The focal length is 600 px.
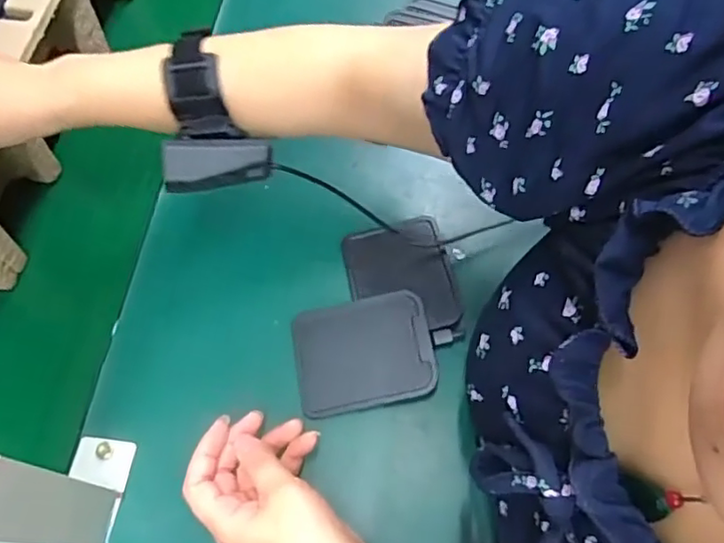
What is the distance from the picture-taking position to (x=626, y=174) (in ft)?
0.741

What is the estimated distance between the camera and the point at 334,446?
429 millimetres

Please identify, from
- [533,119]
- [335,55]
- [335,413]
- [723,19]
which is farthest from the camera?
[335,413]

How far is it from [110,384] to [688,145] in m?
0.398

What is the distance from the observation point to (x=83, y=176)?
55.0 centimetres

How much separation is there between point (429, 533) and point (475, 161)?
248 millimetres

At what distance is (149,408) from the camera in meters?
0.447

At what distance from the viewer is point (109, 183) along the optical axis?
55.1 centimetres

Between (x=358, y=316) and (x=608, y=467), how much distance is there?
0.251 meters

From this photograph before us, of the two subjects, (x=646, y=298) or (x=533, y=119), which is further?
(x=533, y=119)

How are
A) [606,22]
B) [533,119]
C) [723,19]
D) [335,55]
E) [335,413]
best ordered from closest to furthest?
[723,19] < [606,22] < [533,119] < [335,55] < [335,413]

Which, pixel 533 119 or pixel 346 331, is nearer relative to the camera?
pixel 533 119

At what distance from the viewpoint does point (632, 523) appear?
21.8cm

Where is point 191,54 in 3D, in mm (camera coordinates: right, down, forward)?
(-109, -139, 397)

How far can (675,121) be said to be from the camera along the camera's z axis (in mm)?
211

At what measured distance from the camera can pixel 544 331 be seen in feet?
0.920

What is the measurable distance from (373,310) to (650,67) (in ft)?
0.911

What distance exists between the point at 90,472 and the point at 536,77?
1.243 feet

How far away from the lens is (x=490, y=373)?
314 millimetres

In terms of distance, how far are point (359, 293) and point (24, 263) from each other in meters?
0.271

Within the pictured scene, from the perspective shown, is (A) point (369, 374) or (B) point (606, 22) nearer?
(B) point (606, 22)

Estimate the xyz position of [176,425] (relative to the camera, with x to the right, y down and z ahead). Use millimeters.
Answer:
(-134, 111, 448)

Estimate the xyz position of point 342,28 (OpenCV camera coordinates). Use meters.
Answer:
(-0.013, -0.160, 0.400)
